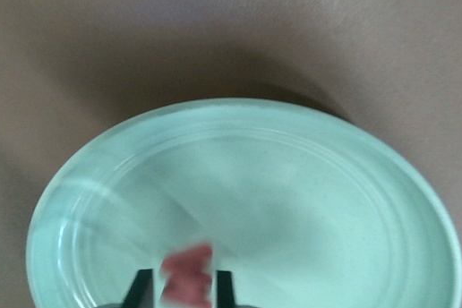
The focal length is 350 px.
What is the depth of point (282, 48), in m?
0.138
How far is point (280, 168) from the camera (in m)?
0.155
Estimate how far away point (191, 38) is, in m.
0.140
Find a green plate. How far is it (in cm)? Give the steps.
Location: (350, 218)
Edges: (27, 238), (457, 238)
Size in the image = 457 - 27 = 430 px
Real size ≈ 18.2 cm
Depth = focal length * real size / size in the image = 350 * 18.2 / 430 = 14.8 cm
